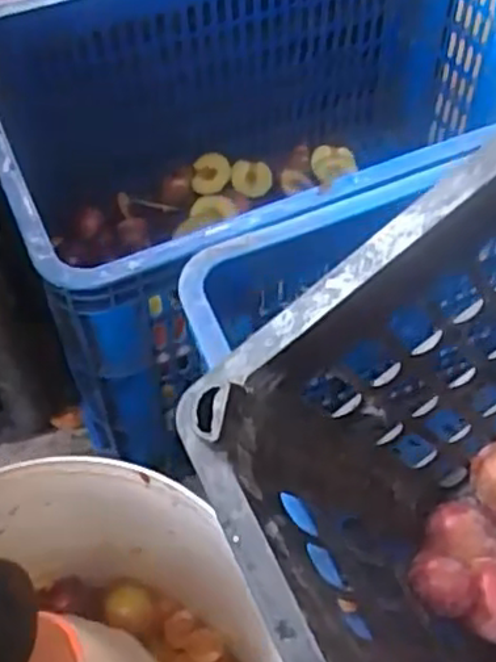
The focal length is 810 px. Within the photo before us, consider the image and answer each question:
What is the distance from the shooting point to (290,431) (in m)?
0.388

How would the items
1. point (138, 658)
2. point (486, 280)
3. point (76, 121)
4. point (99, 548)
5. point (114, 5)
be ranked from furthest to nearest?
point (76, 121), point (114, 5), point (99, 548), point (138, 658), point (486, 280)

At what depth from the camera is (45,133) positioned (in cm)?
83.1

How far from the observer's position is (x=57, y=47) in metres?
0.744

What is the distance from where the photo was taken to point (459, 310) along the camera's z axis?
40.6 cm

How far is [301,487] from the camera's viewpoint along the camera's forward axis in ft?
1.311

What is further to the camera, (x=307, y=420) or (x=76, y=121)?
(x=76, y=121)

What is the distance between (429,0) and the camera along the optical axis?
865 mm

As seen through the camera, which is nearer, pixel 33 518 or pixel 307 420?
pixel 307 420

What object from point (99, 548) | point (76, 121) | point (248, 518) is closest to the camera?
point (248, 518)

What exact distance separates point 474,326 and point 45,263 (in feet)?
0.891

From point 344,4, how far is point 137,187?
0.304 metres

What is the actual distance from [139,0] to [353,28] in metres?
0.263

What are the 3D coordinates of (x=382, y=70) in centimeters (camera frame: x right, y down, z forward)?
(16.1, -31.5, 96.3)

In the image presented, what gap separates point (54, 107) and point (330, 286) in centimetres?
54.6

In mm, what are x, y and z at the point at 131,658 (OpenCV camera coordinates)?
(-74, 202, 522)

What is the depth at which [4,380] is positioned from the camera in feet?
2.409

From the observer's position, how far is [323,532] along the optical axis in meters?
0.403

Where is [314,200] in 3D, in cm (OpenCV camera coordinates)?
(4.6, -9.2, 56.5)

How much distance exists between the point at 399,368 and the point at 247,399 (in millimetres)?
97

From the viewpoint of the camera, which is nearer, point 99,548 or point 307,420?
point 307,420

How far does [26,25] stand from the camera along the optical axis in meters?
0.721

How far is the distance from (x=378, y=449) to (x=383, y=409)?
0.159ft
